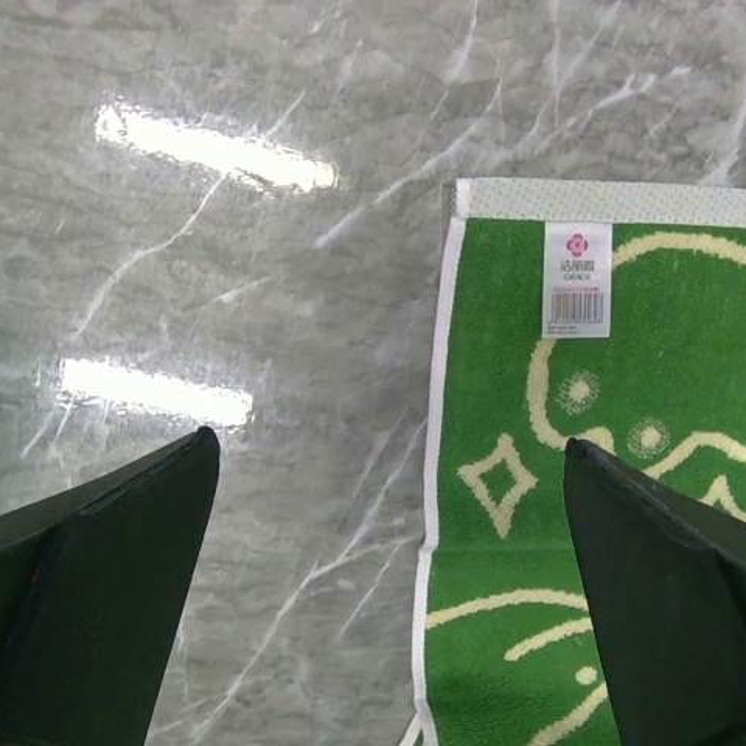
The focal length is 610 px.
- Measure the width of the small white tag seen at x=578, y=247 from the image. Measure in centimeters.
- 3.0 cm
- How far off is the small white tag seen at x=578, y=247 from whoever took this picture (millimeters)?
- 260 mm
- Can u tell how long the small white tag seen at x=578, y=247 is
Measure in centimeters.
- 4.9 cm
